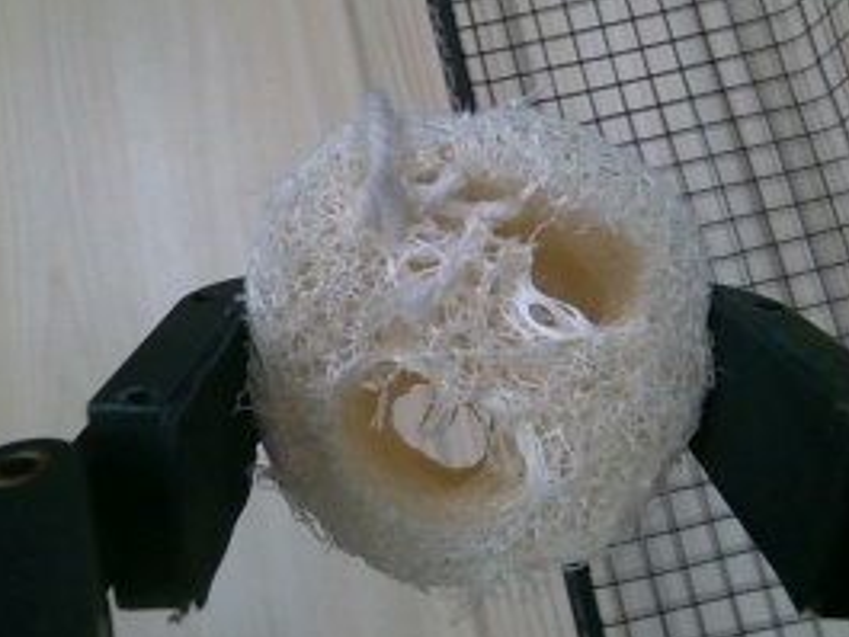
distance the pale loofah sponge @ (478, 273) to the basket @ (735, 24) = 0.265m
depth of the basket = 0.283m
the pale loofah sponge_width = 0.051m
the pale loofah sponge z-depth = 0.073m
